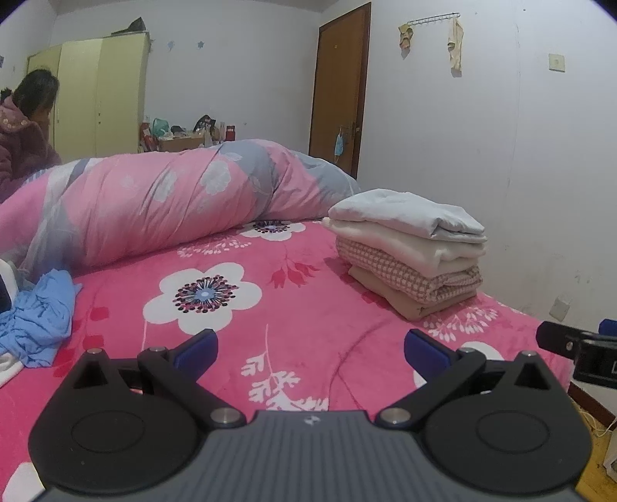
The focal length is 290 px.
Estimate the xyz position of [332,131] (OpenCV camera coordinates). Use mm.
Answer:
(180, -1126, 2236)

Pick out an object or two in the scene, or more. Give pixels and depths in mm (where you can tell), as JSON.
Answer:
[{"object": "pink flowered bed", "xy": [278, 309], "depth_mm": 535}, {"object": "brown door", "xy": [339, 92], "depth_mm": 2034}, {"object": "crumpled blue garment", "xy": [37, 316]}, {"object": "yellow wardrobe", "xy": [100, 92], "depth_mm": 1369}, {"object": "seated person", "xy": [27, 131]}]

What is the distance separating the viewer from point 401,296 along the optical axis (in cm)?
53.2

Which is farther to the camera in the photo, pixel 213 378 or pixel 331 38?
pixel 331 38

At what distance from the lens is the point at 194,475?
0.041 meters

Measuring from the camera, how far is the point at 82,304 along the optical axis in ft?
1.495

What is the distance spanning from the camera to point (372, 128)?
6.035 feet

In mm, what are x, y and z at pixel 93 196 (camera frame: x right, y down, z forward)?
(-527, -168, 539)

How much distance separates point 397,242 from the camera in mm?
481

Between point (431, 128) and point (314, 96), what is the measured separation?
1475mm

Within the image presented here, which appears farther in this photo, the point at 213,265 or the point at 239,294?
the point at 213,265

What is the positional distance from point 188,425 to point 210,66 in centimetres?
273.7

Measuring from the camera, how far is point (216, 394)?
0.336 metres

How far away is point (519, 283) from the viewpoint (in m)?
1.073

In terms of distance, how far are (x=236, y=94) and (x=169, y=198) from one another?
2.041 m

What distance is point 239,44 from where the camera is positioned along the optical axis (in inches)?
77.46

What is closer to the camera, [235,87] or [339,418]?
[339,418]

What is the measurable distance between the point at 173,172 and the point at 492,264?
1.378 metres
